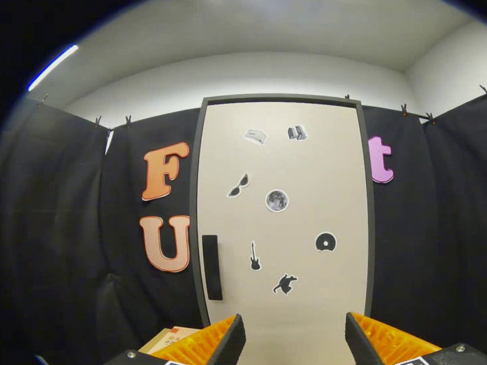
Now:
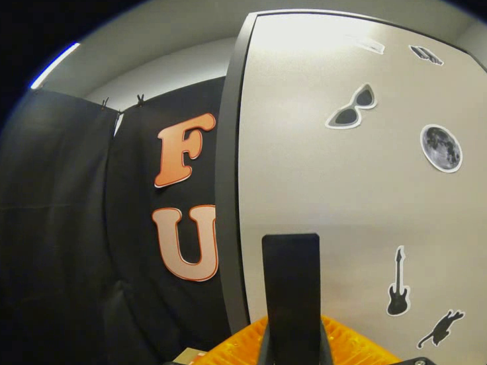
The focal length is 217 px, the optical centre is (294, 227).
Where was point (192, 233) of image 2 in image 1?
[171, 236]
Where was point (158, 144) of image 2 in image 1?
[144, 164]
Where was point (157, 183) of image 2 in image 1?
[144, 197]
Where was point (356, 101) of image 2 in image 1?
[240, 183]
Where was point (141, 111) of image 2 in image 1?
[129, 132]
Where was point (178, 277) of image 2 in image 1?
[158, 269]
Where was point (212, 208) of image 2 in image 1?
[186, 218]
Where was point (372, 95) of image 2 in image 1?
[247, 179]
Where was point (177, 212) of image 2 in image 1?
[159, 220]
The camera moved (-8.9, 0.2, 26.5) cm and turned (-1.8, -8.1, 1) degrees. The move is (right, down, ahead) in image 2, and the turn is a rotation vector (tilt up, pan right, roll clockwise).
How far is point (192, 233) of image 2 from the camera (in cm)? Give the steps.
In image 1: (171, 236)
Lens distortion: too large to triangulate
Depth by eye ≈ 67.3 cm
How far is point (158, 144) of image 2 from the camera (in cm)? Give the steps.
In image 1: (144, 164)
Lens distortion: too large to triangulate
Depth by eye ≈ 68.7 cm
